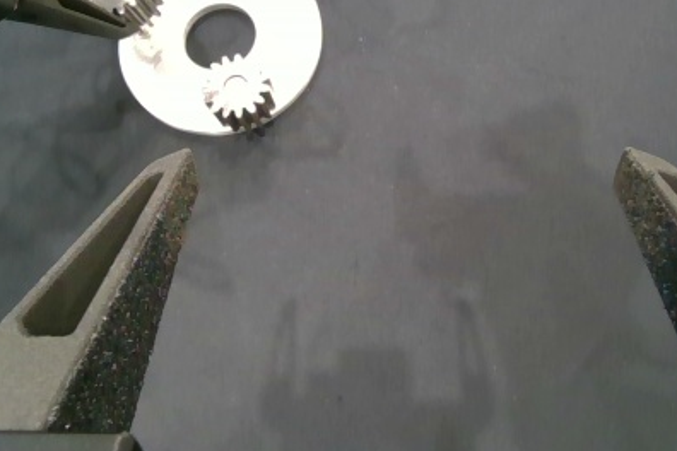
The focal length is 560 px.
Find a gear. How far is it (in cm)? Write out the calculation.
Location: (238, 98)
Opposite edges: (210, 66), (266, 121)
Span in pixels = sqrt((266 - 210)^2 + (121 - 66)^2) = 78 px
Actual span ≈ 5.0 cm
Distance from the camera = focal length * actual span / span in pixels = 560 * 5.0 / 78 = 35.9 cm
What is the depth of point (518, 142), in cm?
35.4
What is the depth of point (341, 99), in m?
0.367
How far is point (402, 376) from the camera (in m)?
0.320
